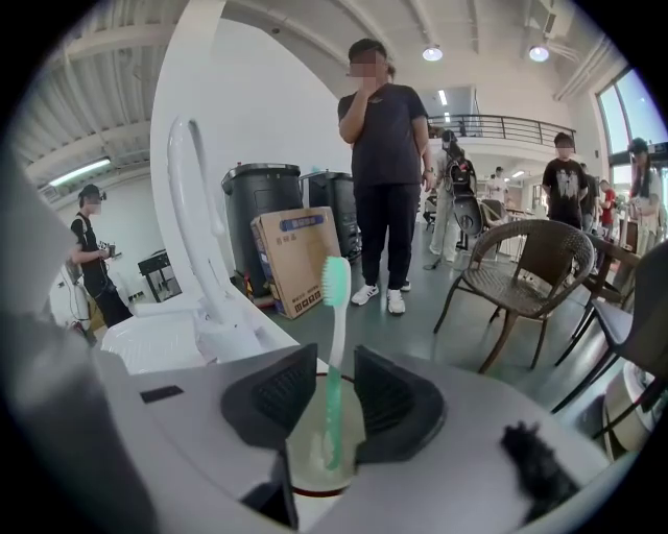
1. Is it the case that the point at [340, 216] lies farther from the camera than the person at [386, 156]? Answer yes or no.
Yes
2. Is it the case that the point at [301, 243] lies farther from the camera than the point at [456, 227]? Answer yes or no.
No
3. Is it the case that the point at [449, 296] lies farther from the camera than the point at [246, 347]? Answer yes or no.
Yes
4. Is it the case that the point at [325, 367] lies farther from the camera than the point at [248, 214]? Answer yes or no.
No
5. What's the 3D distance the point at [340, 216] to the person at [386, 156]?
0.906 metres
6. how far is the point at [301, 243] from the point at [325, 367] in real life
0.911 metres
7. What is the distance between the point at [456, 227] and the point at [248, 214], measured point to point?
2.127 metres
